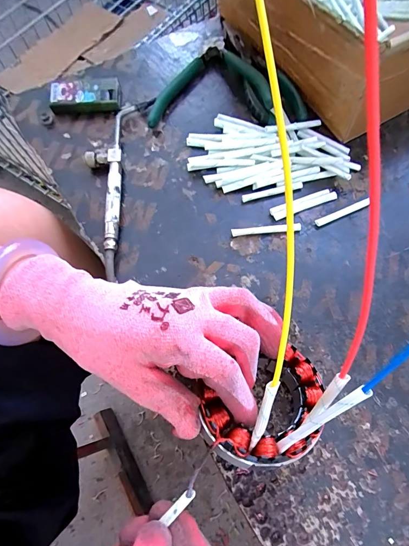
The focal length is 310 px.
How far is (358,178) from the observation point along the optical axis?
31.3 centimetres

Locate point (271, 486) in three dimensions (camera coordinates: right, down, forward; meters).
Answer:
(0.048, 0.155, 0.202)

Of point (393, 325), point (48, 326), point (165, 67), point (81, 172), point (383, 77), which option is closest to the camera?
point (48, 326)

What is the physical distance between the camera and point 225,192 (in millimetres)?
314

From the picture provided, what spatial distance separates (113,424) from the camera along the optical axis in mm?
740

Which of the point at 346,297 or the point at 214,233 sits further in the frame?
the point at 214,233

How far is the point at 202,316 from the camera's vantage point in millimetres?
184

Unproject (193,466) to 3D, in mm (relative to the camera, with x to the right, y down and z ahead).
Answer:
(-25, 458, 692)

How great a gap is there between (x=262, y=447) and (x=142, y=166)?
0.909 ft

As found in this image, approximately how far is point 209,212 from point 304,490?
0.25m

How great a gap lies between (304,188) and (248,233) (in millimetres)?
76

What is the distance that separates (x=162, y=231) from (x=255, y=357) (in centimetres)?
16.1

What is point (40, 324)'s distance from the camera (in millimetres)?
191

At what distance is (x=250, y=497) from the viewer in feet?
0.66

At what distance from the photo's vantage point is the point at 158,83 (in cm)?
38.6

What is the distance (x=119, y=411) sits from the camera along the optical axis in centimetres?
77.8

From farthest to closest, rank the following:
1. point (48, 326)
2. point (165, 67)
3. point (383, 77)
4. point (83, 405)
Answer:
point (83, 405) → point (165, 67) → point (383, 77) → point (48, 326)

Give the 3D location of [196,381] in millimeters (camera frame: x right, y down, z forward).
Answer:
(-4, 70, 193)

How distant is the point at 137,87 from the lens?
0.39m

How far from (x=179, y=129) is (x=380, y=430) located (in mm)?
340

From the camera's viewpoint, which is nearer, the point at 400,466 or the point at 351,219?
the point at 400,466

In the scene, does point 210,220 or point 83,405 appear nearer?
point 210,220

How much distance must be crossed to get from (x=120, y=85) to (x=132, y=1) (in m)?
1.21
